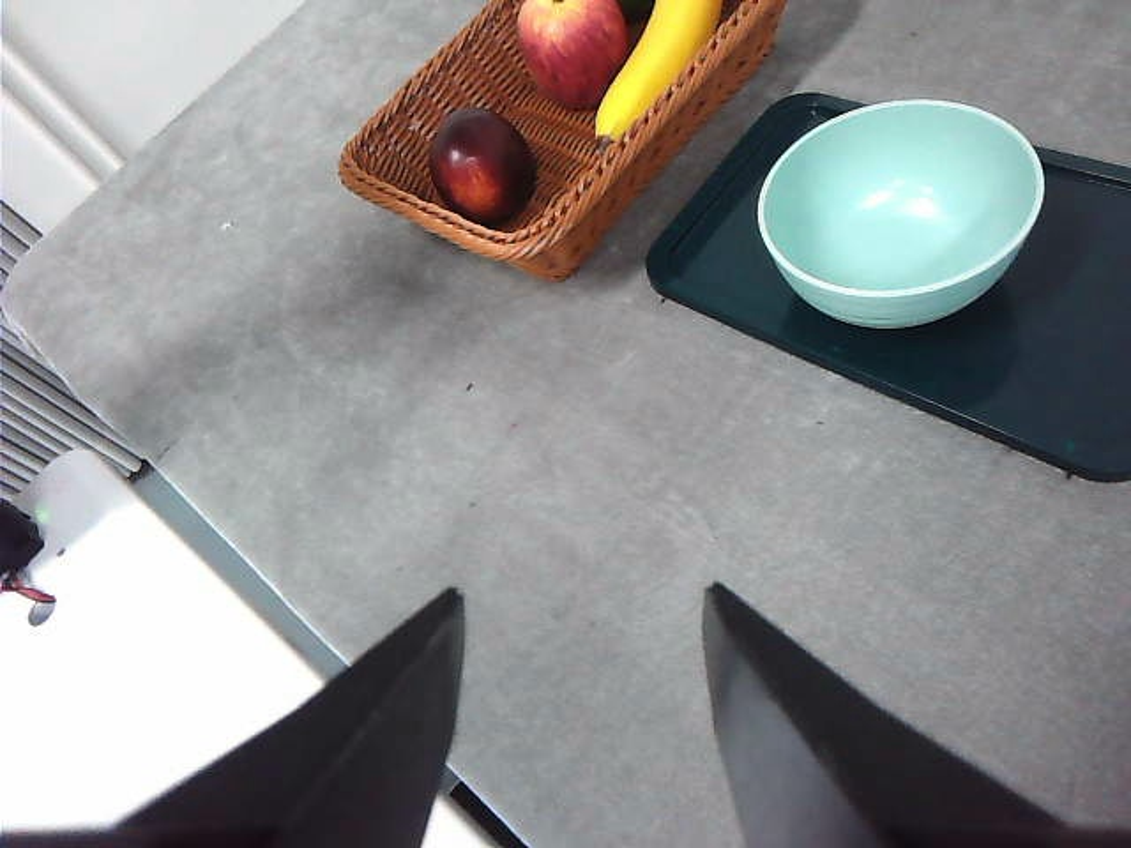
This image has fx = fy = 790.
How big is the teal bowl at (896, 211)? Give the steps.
Physical span ≈ 11.7 cm
Edges: (781, 271), (1031, 146)
Span in the image = √((1031 − 781)² + (271 − 146)²) = 280 px
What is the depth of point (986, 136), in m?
0.363
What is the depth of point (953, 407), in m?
0.357
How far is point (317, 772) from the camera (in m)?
0.074
